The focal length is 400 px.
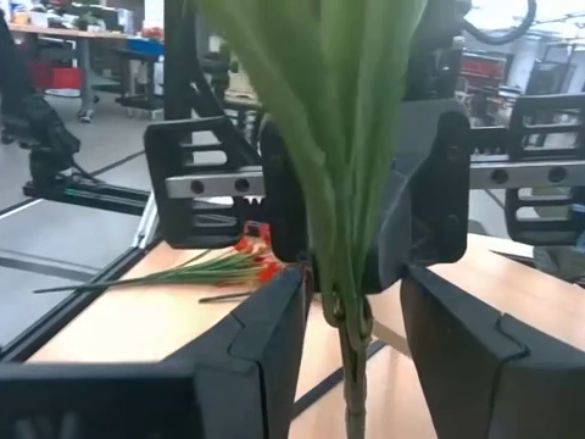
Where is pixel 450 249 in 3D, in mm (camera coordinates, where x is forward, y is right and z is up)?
(148, 60, -11)

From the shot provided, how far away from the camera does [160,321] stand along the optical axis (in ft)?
1.509

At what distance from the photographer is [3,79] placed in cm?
62.1

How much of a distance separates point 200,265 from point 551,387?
538mm

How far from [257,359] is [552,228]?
0.464 ft

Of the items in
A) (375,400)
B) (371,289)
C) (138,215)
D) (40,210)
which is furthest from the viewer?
(40,210)

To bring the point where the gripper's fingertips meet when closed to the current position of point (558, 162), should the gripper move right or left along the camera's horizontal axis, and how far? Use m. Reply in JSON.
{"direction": "right", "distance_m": 0.080}

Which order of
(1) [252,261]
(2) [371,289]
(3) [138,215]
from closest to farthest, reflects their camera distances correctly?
(2) [371,289] < (1) [252,261] < (3) [138,215]

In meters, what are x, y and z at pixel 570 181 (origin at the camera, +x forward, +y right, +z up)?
(0.139, 0.103, 0.014)

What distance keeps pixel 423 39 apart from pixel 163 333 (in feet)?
1.301

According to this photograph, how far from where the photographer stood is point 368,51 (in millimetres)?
83

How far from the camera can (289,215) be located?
16.9cm

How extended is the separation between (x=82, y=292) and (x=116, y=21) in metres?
3.768

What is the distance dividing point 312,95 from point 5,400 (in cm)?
7.0

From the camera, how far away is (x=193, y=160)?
172 mm

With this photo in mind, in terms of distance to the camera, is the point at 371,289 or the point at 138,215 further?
the point at 138,215

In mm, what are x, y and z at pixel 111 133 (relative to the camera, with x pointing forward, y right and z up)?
(3654, -1601, 765)

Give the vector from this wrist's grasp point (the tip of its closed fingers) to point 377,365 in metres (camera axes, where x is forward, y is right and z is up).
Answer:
(0.323, 0.075, -0.141)

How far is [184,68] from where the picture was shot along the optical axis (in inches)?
23.14

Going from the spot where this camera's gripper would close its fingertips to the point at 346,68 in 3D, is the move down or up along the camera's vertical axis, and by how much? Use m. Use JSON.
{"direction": "up", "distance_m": 0.051}

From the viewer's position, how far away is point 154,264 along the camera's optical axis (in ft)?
1.868

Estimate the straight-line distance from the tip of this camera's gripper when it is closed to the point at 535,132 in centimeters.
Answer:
9.4

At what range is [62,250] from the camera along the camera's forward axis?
205.6cm

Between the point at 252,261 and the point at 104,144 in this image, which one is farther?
the point at 104,144

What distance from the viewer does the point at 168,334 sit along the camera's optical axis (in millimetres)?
440

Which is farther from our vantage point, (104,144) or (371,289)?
(104,144)

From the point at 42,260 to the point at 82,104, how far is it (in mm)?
2379
